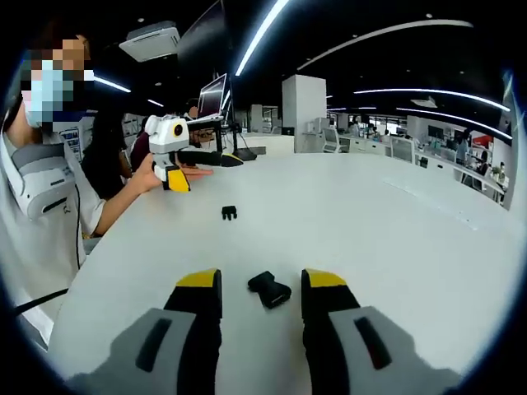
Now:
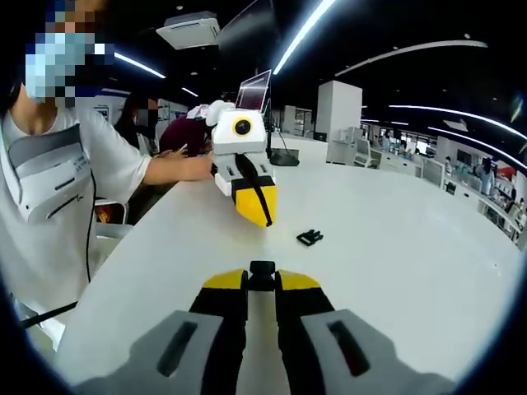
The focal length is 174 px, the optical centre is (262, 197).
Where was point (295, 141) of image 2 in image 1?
[261, 139]
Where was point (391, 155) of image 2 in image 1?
[360, 139]
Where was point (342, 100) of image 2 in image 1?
[306, 93]
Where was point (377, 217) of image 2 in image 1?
[327, 191]
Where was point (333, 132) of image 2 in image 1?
[301, 125]
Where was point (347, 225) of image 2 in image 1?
[293, 200]
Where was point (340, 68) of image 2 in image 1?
[301, 62]
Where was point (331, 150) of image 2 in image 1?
[300, 142]
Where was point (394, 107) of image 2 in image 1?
[359, 93]
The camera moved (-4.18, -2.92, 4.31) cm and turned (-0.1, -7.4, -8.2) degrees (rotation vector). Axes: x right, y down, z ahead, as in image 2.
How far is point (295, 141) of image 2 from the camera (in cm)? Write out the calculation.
Match in image 1: (261, 139)
Lens distortion: small
Without the rotation = (261, 139) rotated by (0.1, 7.4, 8.2) degrees = (292, 140)
Parallax in x = 292 - 295 = -3 px, too small to triangulate
Depth by eye ≈ 202.8 cm
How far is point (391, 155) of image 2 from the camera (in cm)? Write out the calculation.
Match in image 1: (360, 139)
Lens distortion: too large to triangulate
Depth by eye ≈ 232.8 cm
